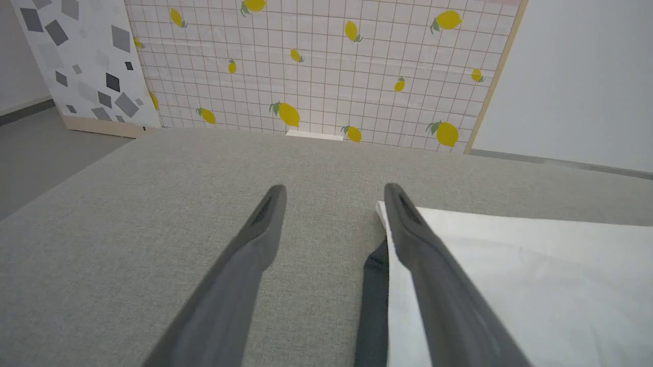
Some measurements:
what is distance of the surface at (x=344, y=345) to the camera
(A) 176 mm
(B) 361 mm
(C) 739 mm
A
what is distance of the surface at (x=510, y=139) to the camera
(A) 1009 mm
(B) 483 mm
A
what is distance of the surface at (x=495, y=146) to the camera
(A) 1560 mm
(B) 1035 mm
(C) 686 mm
B
what is distance of the surface at (x=235, y=42) to the camera
(A) 812 mm
(B) 1412 mm
(C) 2457 mm
A
what is distance of the surface at (x=535, y=207) to the camera
(A) 308 mm
(B) 670 mm
A
what is distance of the surface at (x=570, y=97) to the camera
(A) 1423 mm
(B) 3634 mm
(C) 2274 mm
(D) 891 mm
D
Is the surface at (x=508, y=45) less than 300 mm from the camera?
(A) Yes
(B) No
B
